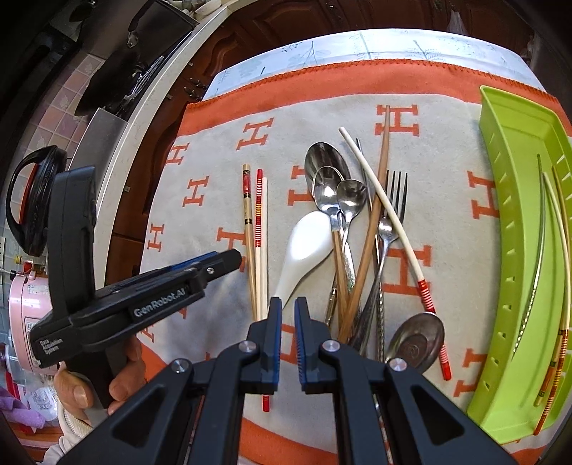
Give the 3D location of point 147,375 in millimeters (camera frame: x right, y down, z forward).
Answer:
(-223, 207, 251)

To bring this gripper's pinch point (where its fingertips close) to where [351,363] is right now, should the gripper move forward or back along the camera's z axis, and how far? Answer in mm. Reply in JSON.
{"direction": "back", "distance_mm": 62}

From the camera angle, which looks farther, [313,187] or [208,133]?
[208,133]

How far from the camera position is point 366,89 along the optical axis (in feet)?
0.61

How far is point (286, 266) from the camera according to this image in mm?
176

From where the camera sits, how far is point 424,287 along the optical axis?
0.13 meters

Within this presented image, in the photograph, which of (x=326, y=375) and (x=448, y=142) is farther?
(x=448, y=142)

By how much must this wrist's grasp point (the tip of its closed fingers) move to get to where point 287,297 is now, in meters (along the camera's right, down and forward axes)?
(-0.001, 0.006, 0.050)

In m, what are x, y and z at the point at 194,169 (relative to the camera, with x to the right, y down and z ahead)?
(-0.134, -0.113, 0.285)

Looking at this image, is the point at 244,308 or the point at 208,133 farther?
the point at 208,133

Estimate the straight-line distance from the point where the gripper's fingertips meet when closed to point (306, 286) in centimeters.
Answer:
5.3

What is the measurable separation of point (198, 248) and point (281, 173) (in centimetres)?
13.0

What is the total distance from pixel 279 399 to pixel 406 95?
12.93 inches

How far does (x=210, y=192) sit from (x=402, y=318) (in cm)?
24.7

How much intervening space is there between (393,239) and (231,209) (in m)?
0.17

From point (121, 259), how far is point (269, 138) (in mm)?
347

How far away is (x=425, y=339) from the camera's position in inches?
4.82

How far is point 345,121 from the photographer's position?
0.19 meters

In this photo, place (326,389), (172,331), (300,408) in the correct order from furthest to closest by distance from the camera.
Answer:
(172,331)
(300,408)
(326,389)

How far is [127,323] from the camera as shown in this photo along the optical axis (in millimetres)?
80

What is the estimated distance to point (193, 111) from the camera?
1.055 ft

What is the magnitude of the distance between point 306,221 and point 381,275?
75 mm

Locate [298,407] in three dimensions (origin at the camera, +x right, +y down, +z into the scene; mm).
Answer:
(11, 145, 159)

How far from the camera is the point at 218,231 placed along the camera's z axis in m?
0.24

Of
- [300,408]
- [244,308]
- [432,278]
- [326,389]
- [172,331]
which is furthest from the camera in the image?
[172,331]

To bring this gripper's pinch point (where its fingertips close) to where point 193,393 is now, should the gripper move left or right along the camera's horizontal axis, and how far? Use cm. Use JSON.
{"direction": "left", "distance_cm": 3.4}

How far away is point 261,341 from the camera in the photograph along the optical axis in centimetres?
8.3
